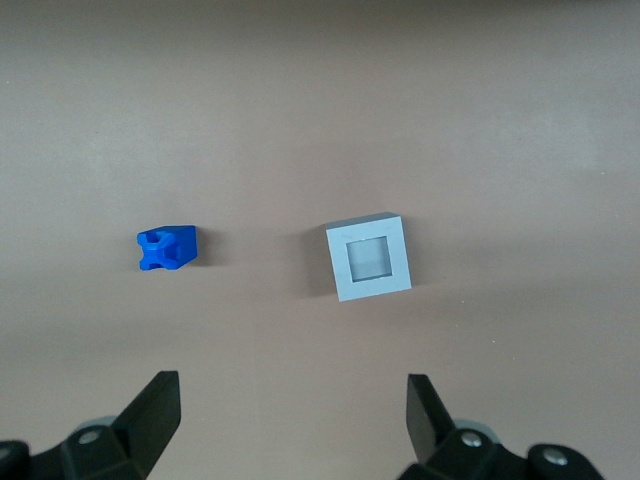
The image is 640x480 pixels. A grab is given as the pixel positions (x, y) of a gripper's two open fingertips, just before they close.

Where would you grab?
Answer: [[127, 255], [198, 244]]

